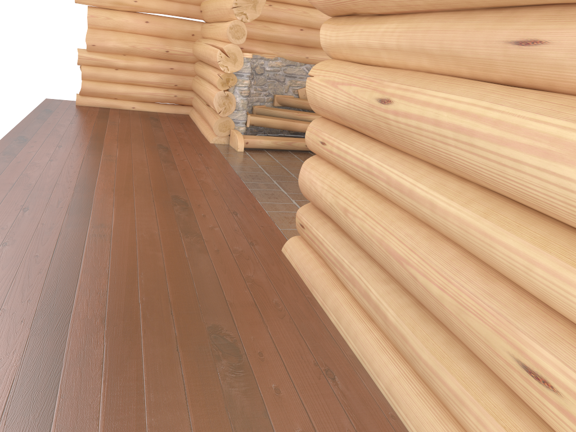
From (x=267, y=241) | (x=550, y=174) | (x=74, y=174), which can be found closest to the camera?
(x=550, y=174)

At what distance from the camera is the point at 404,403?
2.48 metres

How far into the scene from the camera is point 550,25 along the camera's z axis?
1.88 metres

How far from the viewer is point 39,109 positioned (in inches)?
371

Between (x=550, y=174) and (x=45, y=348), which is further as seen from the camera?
(x=45, y=348)

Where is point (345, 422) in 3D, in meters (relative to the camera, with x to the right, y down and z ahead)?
(0.28, 1.00, 2.41)

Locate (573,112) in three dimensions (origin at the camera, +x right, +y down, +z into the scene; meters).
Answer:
(0.98, -0.35, 1.71)

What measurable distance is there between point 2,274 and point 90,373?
1316 millimetres

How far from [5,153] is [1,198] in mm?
1824

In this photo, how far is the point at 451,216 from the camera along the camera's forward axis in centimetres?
225

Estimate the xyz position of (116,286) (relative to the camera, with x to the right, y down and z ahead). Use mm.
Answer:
(-1163, 479, 3387)

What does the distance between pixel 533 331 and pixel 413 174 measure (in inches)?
41.3

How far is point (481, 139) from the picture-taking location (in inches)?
79.8

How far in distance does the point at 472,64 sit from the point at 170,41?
30.6 ft

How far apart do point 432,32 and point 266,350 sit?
1.96m

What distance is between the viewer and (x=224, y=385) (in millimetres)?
2561

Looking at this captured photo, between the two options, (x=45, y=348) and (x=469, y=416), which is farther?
(x=45, y=348)

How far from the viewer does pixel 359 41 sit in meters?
3.36

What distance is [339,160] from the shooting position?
11.3 feet

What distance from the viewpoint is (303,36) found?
369 inches

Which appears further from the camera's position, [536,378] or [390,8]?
[390,8]

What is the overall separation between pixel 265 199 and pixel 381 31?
9.53 feet

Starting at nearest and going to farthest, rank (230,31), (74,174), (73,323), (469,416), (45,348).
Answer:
(469,416) → (45,348) → (73,323) → (74,174) → (230,31)
